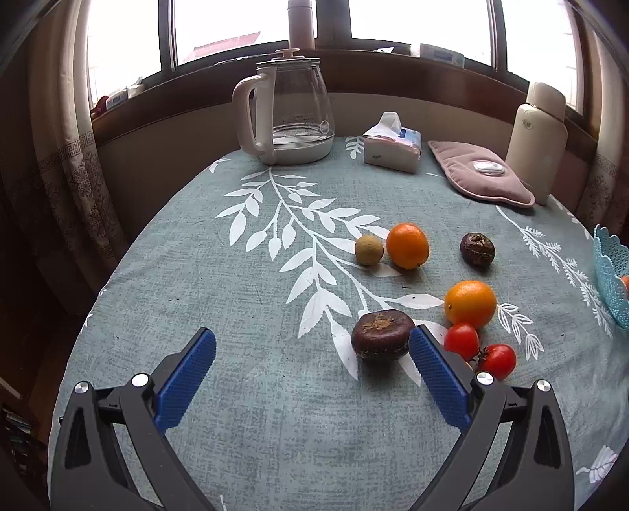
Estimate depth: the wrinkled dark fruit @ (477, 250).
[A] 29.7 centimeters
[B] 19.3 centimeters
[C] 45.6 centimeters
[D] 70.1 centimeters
B
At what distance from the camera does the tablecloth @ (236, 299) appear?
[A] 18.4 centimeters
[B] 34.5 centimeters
A
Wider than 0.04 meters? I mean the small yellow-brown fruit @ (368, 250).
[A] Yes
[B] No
B
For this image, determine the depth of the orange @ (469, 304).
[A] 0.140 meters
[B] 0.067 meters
A
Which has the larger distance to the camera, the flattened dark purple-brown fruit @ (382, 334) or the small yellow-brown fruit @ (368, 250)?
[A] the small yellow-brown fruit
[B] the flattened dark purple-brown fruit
A
